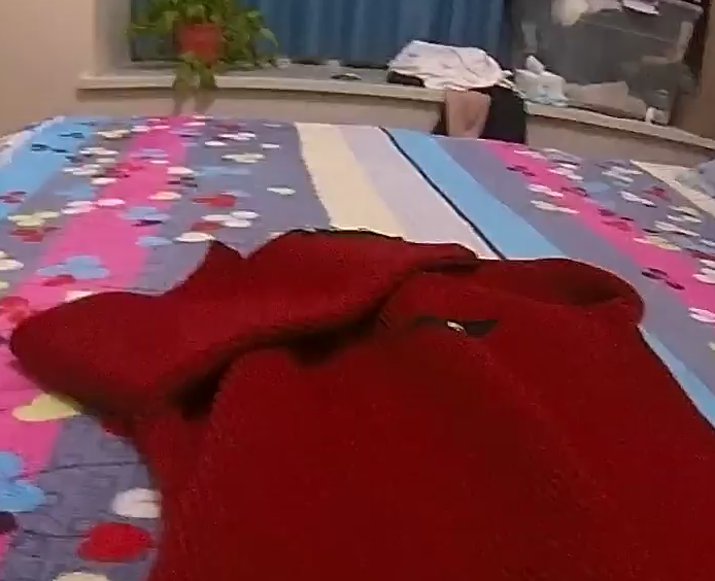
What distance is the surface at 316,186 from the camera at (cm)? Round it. 114 cm.
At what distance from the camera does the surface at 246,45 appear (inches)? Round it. That's 91 in.
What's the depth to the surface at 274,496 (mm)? 359 mm.
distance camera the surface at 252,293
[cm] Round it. Maybe 60 cm.
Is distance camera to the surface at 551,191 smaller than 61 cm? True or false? false
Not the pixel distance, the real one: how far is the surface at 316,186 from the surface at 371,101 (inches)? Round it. Just about 45 in.
